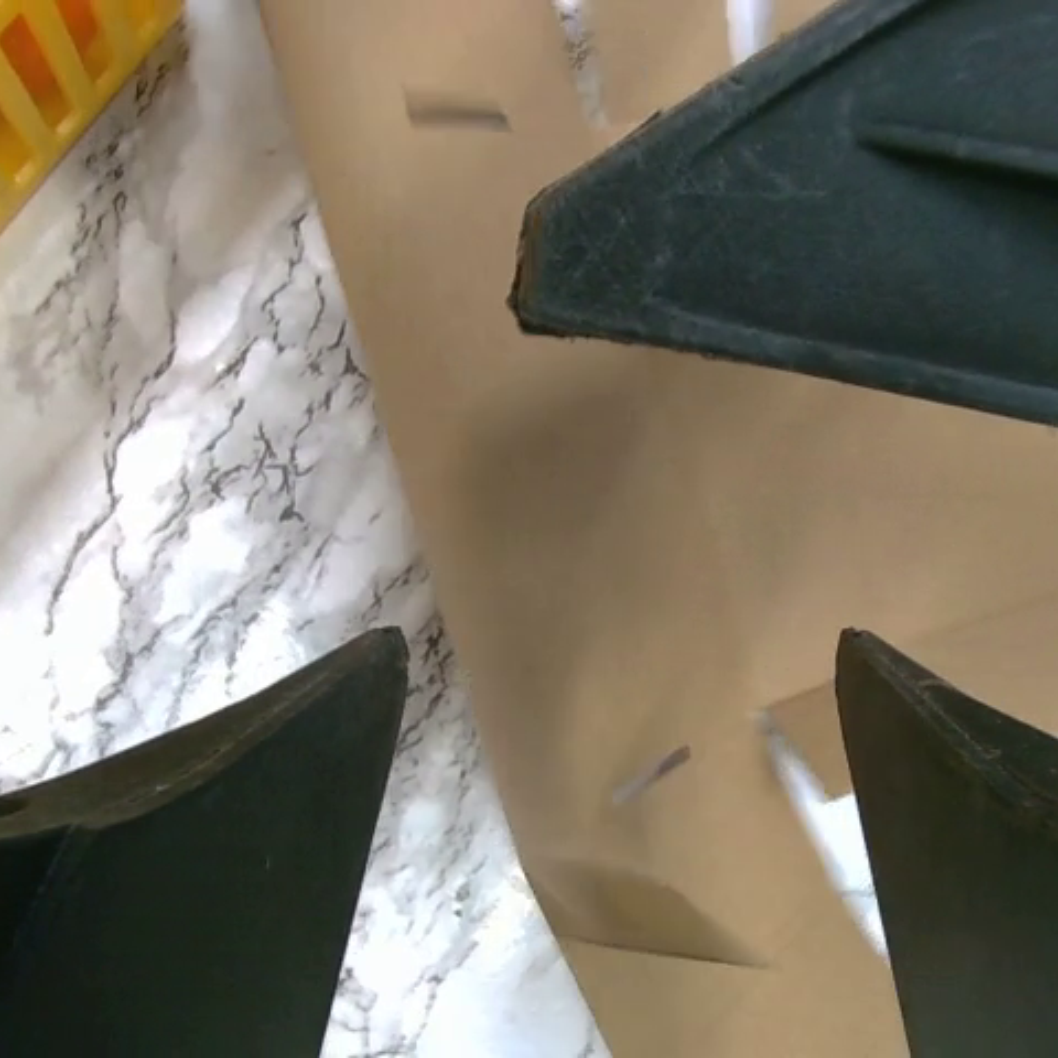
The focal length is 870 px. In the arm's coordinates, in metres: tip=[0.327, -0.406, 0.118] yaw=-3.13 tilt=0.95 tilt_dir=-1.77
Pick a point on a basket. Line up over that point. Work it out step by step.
Basket: at (34, 67)
Where the gripper would land: (536, 623)
Error right in the image: about -0.109 m
Error up in the image: about 0.116 m
Image right, in the arm's axes = (cos(yaw), sin(yaw)) = (cos(-3.13), sin(-3.13)) = (-1.000, -0.012)
Image up, in the arm's axes = (-sin(yaw), cos(yaw)) = (0.012, -1.000)
Move = error right * image right + error up * image up = -0.109 * (-1.000, -0.012) + 0.116 * (0.012, -1.000) = (0.110, -0.115) m
Target = tip + move = (0.327, -0.406) + (0.110, -0.115) = (0.437, -0.521) m
Distance to move = sqrt(0.110^2 + (-0.115)^2) = 0.159 m
Already lined up (within 0.02 m)? 0.159 >= 0.02, so no
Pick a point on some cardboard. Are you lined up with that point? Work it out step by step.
Cardboard: at (655, 530)
Where the gripper would land: (536, 623)
Error right in the image: about 0.033 m
Error up in the image: about 0.027 m
Image right, in the arm's axes = (cos(yaw), sin(yaw)) = (cos(-3.13), sin(-3.13)) = (-1.000, -0.012)
Image up, in the arm's axes = (-sin(yaw), cos(yaw)) = (0.012, -1.000)
Move = error right * image right + error up * image up = 0.033 * (-1.000, -0.012) + 0.027 * (0.012, -1.000) = (-0.033, -0.027) m
Target = tip + move = (0.327, -0.406) + (-0.033, -0.027) = (0.294, -0.433) m
Distance to move = sqrt((-0.033)^2 + (-0.027)^2) = 0.043 m
Lined up (within 0.02 m)? 0.043 >= 0.02, so no
